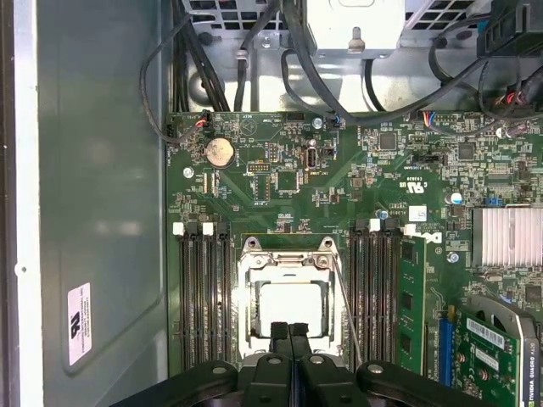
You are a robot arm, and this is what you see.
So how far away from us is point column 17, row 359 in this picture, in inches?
3.9

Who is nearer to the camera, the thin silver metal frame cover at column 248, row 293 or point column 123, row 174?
point column 123, row 174

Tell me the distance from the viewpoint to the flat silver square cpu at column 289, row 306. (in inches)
9.4

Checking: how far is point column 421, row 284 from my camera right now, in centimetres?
21.6

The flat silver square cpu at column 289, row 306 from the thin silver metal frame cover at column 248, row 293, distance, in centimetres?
3.1

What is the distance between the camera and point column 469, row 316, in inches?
8.6

